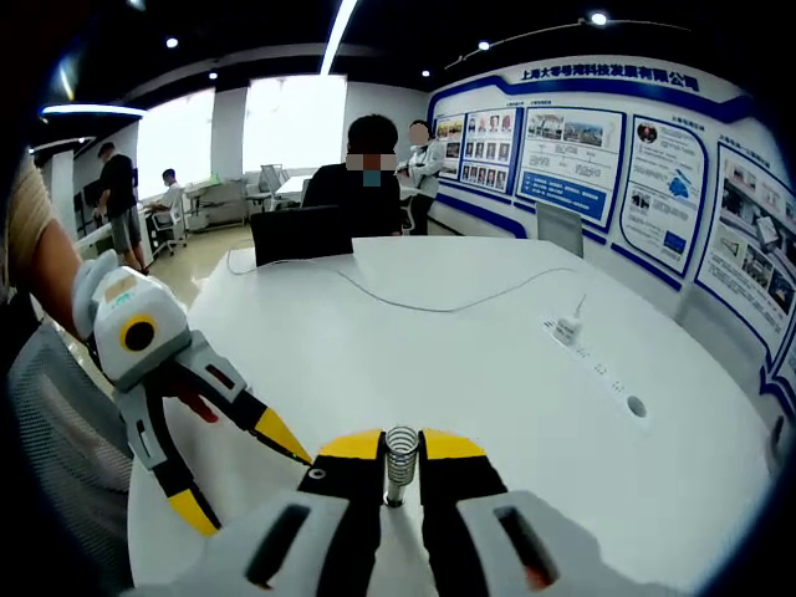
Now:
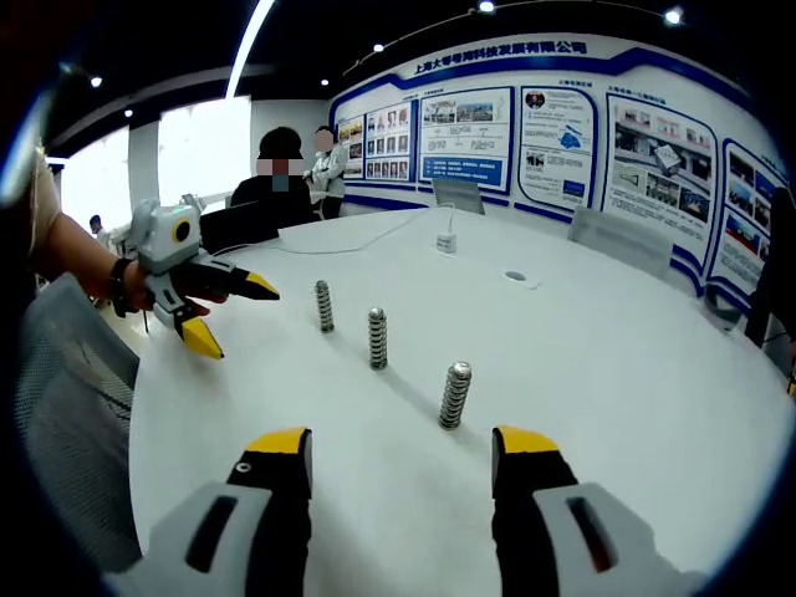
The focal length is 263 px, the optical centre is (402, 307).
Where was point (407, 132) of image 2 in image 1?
[509, 141]
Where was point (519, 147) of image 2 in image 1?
[625, 182]
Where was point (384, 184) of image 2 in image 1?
[479, 191]
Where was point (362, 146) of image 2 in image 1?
[460, 146]
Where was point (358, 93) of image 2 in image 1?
[461, 91]
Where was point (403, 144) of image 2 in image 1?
[504, 153]
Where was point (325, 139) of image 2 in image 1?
[420, 134]
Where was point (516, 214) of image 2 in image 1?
[613, 257]
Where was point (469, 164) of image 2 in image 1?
[571, 190]
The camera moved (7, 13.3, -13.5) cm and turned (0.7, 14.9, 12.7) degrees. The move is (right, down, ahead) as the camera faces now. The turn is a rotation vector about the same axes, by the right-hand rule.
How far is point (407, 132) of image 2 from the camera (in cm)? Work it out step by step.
Match in image 1: (509, 141)
Lens distortion: too large to triangulate
Estimated depth ≈ 267.9 cm
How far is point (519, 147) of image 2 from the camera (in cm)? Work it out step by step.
Match in image 1: (625, 182)
Lens distortion: too large to triangulate
Estimated depth ≈ 176.7 cm
